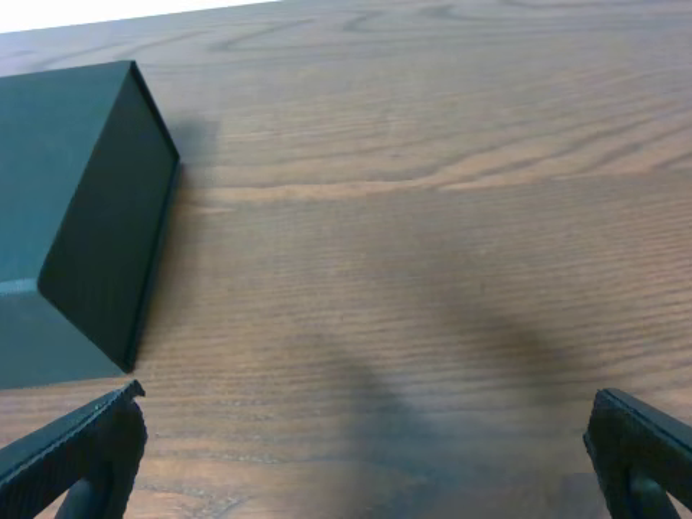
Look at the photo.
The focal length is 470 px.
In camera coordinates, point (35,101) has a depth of 27.7 cm.
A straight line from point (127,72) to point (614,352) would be 31.6 cm long.
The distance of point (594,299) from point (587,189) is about 8.7 cm.
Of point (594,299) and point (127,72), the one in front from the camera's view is point (594,299).
